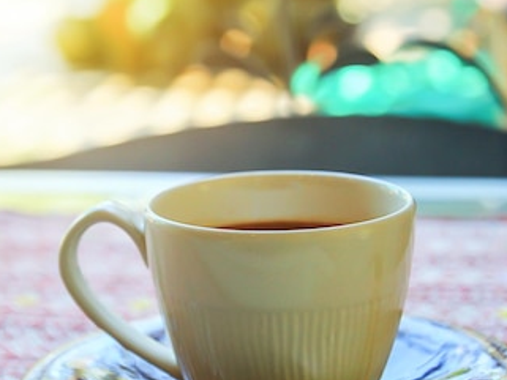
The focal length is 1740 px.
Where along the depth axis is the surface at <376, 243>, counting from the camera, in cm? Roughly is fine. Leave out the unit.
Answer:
48
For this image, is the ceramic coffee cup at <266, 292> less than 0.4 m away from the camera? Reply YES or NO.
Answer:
NO.
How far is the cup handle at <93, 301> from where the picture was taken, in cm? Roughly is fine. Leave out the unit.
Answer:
53
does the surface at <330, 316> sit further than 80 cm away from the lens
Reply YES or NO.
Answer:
NO.
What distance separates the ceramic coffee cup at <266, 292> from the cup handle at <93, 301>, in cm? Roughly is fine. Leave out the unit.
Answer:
7
